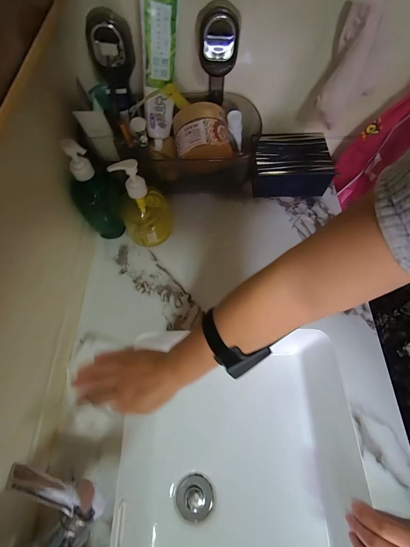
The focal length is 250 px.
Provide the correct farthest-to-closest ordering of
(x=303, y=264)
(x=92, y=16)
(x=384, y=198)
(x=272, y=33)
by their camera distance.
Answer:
(x=272, y=33) → (x=92, y=16) → (x=303, y=264) → (x=384, y=198)

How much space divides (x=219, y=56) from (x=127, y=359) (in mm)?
484

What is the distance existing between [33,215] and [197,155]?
0.310 meters

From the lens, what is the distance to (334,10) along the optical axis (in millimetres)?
377

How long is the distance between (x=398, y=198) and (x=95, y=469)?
460mm

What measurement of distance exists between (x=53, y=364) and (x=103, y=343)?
0.091 metres

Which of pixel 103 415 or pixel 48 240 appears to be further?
pixel 48 240

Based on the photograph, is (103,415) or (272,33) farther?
(272,33)

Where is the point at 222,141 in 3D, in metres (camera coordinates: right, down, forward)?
(0.029, -0.219, 0.419)

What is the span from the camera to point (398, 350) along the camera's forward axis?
41.7cm

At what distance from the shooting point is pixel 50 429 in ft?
1.174

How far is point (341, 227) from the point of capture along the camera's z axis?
9.36 inches

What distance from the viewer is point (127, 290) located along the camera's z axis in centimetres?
51.5

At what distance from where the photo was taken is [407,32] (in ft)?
1.265

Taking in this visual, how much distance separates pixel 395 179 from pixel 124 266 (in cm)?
41.7

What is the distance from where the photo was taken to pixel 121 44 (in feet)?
1.215

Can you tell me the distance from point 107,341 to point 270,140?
505 mm

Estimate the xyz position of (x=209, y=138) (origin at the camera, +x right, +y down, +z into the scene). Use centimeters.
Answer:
(0.6, -21.9, 41.0)

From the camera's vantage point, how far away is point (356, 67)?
0.395m

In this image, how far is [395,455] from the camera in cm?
35.4

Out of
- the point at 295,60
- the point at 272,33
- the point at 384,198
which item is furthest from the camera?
the point at 295,60

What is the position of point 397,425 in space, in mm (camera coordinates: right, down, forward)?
(275, 218, 368)

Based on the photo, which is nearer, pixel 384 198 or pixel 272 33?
pixel 384 198
